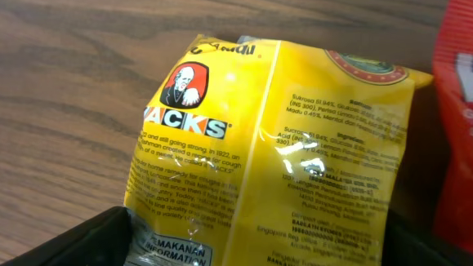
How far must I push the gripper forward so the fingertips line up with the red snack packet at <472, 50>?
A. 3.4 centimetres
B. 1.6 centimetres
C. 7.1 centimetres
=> A
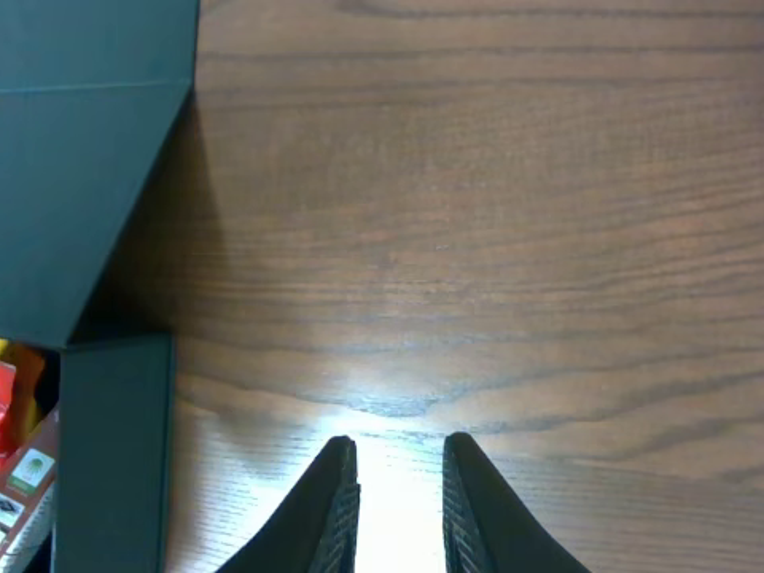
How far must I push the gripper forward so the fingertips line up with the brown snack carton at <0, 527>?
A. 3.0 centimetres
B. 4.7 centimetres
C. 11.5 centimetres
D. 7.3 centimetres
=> C
